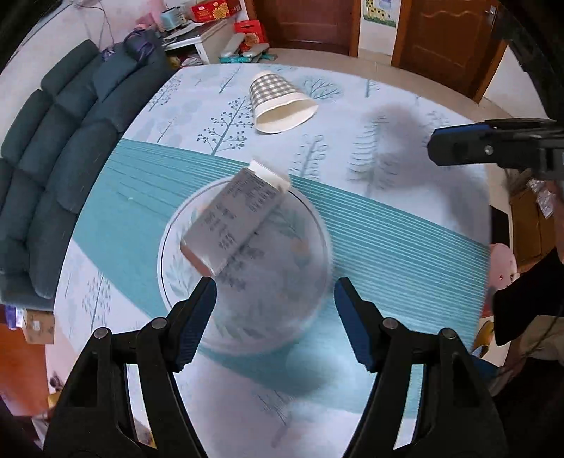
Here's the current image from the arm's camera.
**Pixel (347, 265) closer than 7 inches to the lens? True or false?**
False

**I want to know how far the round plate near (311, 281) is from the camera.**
Looks like 9.1 inches.

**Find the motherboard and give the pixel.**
I can't spot any motherboard.

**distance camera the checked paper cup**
Somewhere near 10.2 inches.

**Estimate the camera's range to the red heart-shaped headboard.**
There isn't a red heart-shaped headboard in this view.

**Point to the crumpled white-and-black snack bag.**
I can't spot any crumpled white-and-black snack bag.

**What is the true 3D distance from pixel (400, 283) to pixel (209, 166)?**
Looks like 11.8 inches.

